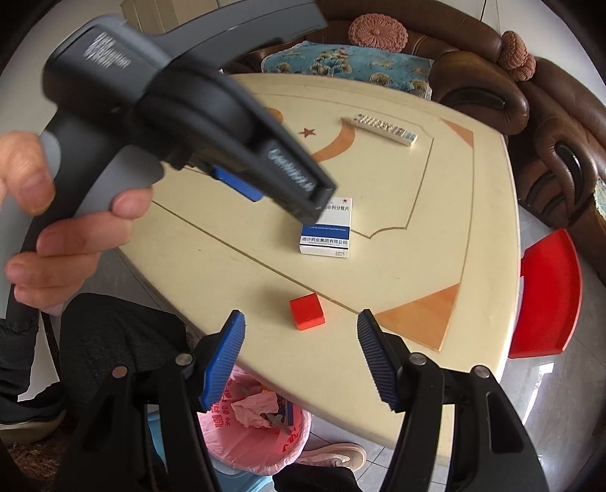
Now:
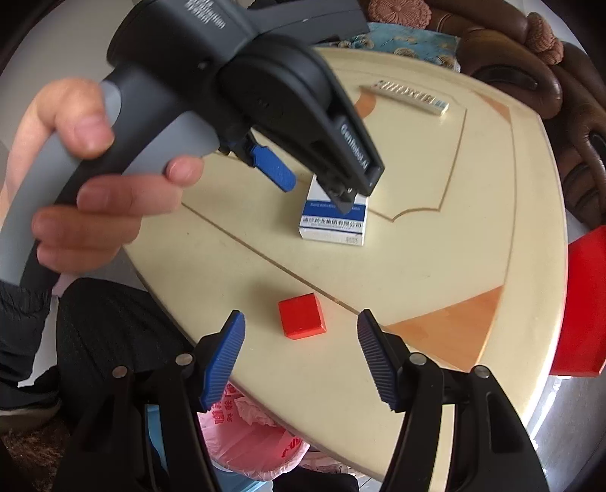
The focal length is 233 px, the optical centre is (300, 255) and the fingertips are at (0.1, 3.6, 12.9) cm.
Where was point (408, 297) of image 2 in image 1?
[385, 294]
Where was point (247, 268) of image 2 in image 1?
[257, 277]
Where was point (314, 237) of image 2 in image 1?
[310, 252]
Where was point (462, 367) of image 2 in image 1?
[430, 345]
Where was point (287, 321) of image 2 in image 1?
[297, 315]
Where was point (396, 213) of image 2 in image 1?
[372, 232]
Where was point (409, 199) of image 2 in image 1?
[383, 219]
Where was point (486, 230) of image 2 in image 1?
[445, 241]
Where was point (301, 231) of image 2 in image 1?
[301, 248]
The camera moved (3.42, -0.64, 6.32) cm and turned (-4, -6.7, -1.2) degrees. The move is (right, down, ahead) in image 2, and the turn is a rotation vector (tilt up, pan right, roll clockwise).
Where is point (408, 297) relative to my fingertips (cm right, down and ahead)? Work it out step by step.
Match in image 1: (385, 294)
Lens distortion: small
Without the rotation = (385, 294) rotated by (4, 6.7, 1.2) degrees = (416, 281)
Shift in y = 281 - 297 = -16 px
Pixels from centre = 281 - 255 = 26 px
Depth = (focal length * move down - pixels from centre * move ahead) / shift = (233 * (-0.64) - 26 * 6.32) / (-16) = (-149.12 - 164.32) / (-16) = -313.44 / (-16) = 19.6 cm
Right of the camera: about 9.9 cm
Down from the camera: about 3.8 cm
Offset = (right, down, depth) - fingertips = (9.9, 3.8, 19.6) - (0.1, 3.6, 12.9) = (9.8, 0.2, 6.7) cm
Between the fingers? no
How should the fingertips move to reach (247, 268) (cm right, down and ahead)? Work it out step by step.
Match in image 1: (257, 277)
Lens distortion: small
Without the rotation = (257, 277) rotated by (4, 6.7, 1.2) degrees = (285, 260)
Shift in x = 285 - 247 = 38 px
Pixels from centre = 285 - 300 = -15 px
Depth = (focal length * move right - pixels from centre * move ahead) / shift = (233 * 3.42 - (-15) * 6.32) / 38 = (796.86 - (-94.8)) / 38 = 891.66 / 38 = 23.5 cm
Right of the camera = (x - centre x) * depth / focal length = (247 - 300) * 23.5 / 233 = -5.3 cm
Down from the camera = (y - centre y) * depth / focal length = (268 - 255) * 23.5 / 233 = 1.3 cm
Offset = (right, down, depth) - fingertips = (-5.3, 1.3, 23.5) - (0.1, 3.6, 12.9) = (-5.4, -2.3, 10.6) cm
Between the fingers? no
